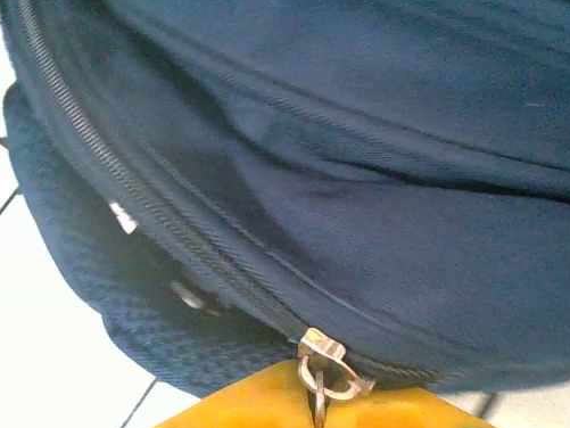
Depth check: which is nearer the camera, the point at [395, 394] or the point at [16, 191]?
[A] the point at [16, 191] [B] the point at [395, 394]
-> B
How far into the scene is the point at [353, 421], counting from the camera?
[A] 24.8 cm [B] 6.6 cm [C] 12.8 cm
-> B
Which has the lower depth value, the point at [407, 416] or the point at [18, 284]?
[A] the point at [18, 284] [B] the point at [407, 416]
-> B
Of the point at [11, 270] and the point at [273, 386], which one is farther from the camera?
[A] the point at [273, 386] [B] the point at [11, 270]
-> B
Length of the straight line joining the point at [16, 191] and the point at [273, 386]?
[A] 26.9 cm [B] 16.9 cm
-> B
